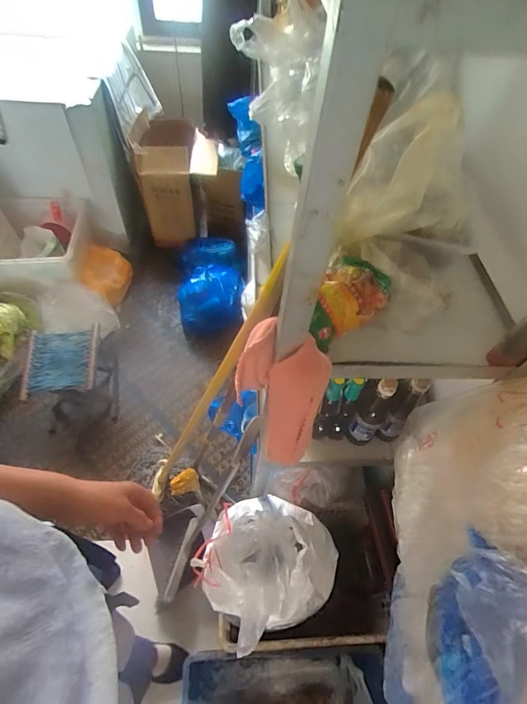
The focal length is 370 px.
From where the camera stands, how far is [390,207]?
578 mm

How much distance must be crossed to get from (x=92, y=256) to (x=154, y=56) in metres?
1.219

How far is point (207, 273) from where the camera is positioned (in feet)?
5.595

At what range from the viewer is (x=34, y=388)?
4.206 ft

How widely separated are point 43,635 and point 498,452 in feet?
1.625

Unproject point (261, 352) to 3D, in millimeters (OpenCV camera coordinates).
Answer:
(-3, 1, 530)

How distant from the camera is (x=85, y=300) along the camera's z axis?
1.577 m

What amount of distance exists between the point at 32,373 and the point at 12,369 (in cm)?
24.4

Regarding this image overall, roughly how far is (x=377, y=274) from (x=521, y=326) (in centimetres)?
20.7

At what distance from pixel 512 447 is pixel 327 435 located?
1.552 feet

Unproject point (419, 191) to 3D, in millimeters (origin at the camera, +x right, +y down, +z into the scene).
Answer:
(229, -234, 546)

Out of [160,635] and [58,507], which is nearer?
[58,507]

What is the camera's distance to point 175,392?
1.631 m

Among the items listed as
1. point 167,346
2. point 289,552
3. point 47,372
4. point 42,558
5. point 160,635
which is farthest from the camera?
point 167,346

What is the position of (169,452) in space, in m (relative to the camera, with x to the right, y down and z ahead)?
(-0.359, 0.383, 1.420)

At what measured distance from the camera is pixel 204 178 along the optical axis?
1.751 metres

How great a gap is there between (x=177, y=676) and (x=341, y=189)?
4.537 ft

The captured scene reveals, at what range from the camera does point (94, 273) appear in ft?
5.549

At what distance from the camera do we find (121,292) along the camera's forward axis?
1.792m

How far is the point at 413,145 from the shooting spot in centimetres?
53.1

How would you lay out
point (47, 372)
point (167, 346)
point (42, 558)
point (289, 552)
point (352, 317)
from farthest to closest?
point (167, 346) > point (47, 372) > point (289, 552) > point (352, 317) > point (42, 558)

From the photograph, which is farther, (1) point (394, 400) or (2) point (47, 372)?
(2) point (47, 372)
